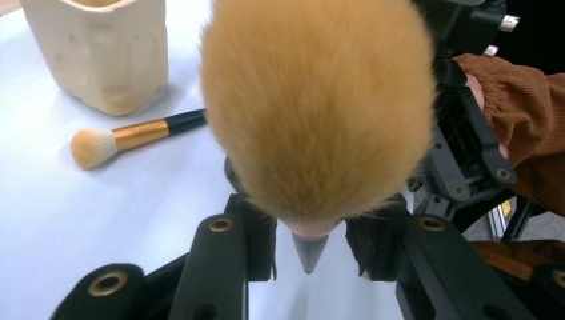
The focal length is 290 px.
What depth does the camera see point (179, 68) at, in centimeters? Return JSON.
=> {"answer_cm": 34.2}
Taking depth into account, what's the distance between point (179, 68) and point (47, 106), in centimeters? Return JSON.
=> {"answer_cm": 13.6}
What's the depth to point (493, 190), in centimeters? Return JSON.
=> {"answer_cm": 13.4}
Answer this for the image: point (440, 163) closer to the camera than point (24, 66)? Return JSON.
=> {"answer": true}
